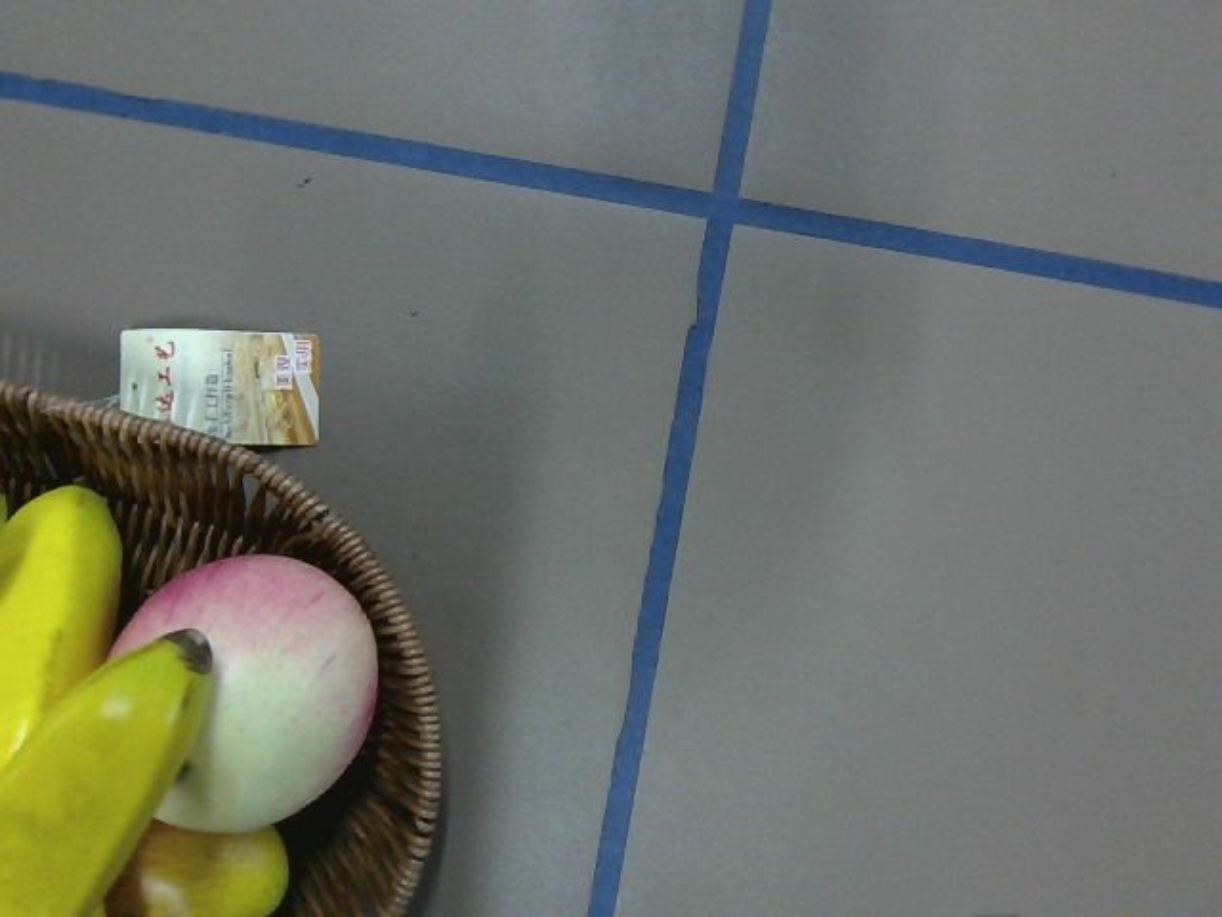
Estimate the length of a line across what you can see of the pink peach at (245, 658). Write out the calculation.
Actual size ~ 8.1 cm
Edges: (217, 560), (290, 814)
Size in pixels = sqrt((290 - 217)**2 + (814 - 560)**2) = 264 px
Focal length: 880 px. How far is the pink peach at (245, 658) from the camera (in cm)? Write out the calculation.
Depth = focal length * actual size / size in pixels = 880 * 8.1 / 264 = 27.0 cm
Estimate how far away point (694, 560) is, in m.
0.339
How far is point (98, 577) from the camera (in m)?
0.285
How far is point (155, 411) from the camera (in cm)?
32.4
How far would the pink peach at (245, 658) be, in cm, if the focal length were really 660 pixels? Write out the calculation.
Depth = focal length * actual size / size in pixels = 660 * 8.1 / 264 = 20.2 cm
